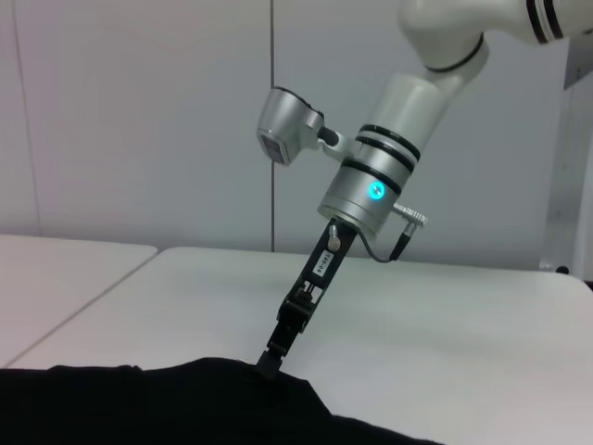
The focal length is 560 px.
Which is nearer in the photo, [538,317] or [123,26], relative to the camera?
[538,317]

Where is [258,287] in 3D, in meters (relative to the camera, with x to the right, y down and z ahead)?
(-0.039, 0.078, 0.706)

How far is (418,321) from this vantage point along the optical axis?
615mm

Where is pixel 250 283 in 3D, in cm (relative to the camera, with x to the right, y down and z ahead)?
(-5.1, 7.4, 72.3)

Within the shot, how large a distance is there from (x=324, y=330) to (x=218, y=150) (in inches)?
14.12

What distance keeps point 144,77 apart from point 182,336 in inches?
16.57

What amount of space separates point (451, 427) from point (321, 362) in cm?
13.5

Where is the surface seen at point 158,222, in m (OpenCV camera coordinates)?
(-0.205, -0.006, 0.883)

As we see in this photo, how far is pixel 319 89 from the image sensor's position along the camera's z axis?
78.7 centimetres

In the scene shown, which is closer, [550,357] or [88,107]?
[550,357]

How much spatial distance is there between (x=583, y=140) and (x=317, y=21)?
5.018ft

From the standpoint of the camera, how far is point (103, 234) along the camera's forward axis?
2.961 ft

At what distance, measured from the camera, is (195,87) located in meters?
0.814

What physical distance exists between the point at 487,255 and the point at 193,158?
1.479 ft

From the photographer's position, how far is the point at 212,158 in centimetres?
84.0

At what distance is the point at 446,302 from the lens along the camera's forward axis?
66.5cm

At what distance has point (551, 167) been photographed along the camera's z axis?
76.8cm

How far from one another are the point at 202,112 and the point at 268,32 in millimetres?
147

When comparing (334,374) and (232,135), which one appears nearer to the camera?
(334,374)

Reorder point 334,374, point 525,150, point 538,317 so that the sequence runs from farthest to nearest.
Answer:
point 525,150, point 538,317, point 334,374

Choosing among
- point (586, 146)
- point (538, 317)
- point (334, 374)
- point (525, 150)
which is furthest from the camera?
point (586, 146)

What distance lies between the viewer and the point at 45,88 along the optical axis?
85.0 centimetres

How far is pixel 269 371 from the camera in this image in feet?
1.508
